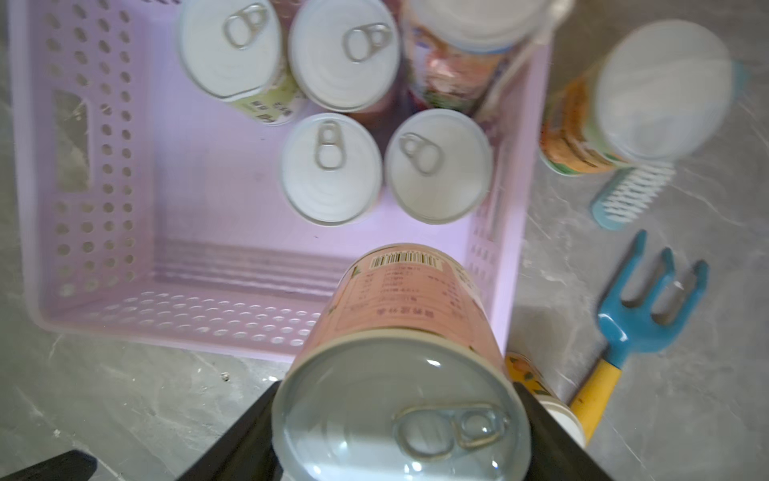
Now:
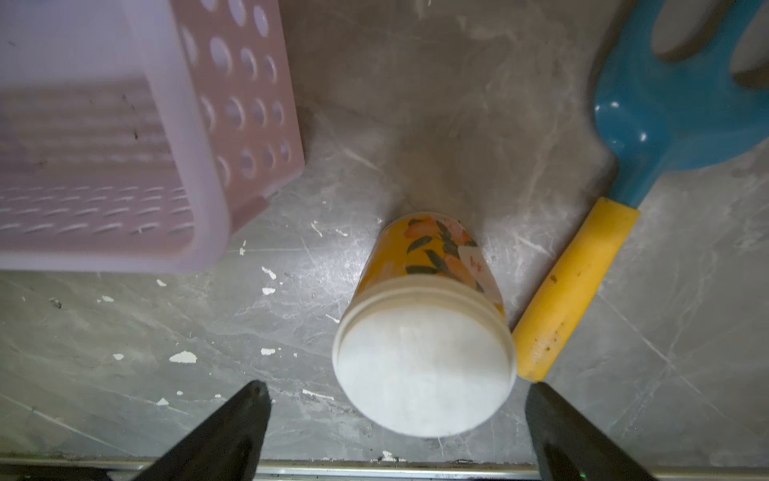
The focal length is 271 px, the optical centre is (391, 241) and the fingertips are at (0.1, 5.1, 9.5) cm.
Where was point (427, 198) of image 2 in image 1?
[515, 345]
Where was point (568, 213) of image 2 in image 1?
[586, 364]
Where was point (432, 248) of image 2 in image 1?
[537, 380]
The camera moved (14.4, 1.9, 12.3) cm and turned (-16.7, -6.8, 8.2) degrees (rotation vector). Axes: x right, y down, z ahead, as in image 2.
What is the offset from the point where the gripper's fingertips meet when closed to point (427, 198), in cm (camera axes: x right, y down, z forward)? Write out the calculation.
Match in image 1: (515, 345)
Lens distortion: small
Without the rotation = (515, 345) rotated by (16.7, 6.8, -8.2) degrees = (556, 245)
Disparity in x = 556 - 427 = 129 px
Pixels from centre = 556 - 391 = 165 px
Depth = (focal length · move right - pixels from centre · move ahead) / disparity = (271 · 14.4 - 165 · 12.3) / 129 = (3902.4 - 2029.5) / 129 = 1872.9 / 129 = 14.5 cm
Right of the camera ≈ 1.9 cm
Down from the camera ≈ -2.1 cm
Offset = (right, down, depth) - fingertips = (1.9, -2.1, 14.5) - (0.1, 5.1, 9.5) = (1.8, -7.2, 5.0) cm
Between the fingers? no
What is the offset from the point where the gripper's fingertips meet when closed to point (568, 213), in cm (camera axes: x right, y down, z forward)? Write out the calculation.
Match in image 1: (586, 364)
Lens distortion: small
Without the rotation = (586, 364) rotated by (16.7, 6.8, -8.2) degrees = (633, 254)
Disparity in x = 633 - 568 = 65 px
Pixels from centre = 633 - 391 = 242 px
Depth = (focal length · move right - pixels from centre · move ahead) / disparity = (271 · 14.4 - 242 · 12.3) / 65 = (3902.4 - 2976.6) / 65 = 925.8 / 65 = 14.2 cm
Right of the camera = (x - centre x) · depth / focal length = (568 - 391) · 14.2 / 271 = 9.3 cm
Down from the camera = (y - centre y) · depth / focal length = (213 - 241) · 14.2 / 271 = -1.5 cm
Offset = (right, down, depth) - fingertips = (9.3, -1.5, 14.2) - (0.1, 5.1, 9.5) = (9.2, -6.6, 4.7) cm
Between the fingers? no
